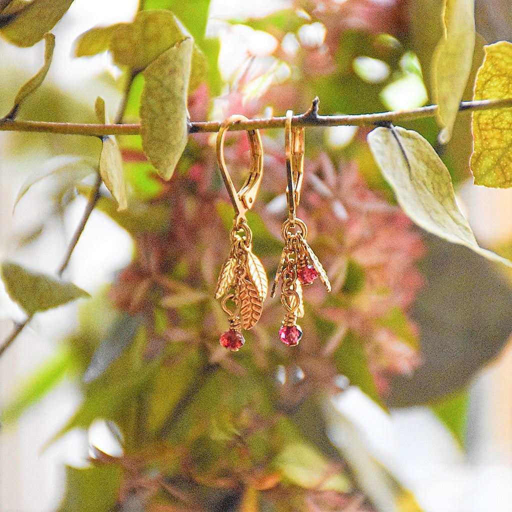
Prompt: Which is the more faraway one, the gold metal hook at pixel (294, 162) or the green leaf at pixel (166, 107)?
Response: The gold metal hook

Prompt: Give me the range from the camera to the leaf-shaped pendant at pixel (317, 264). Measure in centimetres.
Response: 12.9 centimetres

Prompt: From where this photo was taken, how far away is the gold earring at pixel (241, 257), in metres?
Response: 0.132 metres

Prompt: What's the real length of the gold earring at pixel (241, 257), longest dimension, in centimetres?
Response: 3.7 centimetres

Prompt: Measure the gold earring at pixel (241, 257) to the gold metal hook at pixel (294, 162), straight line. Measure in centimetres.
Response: 2.1 centimetres

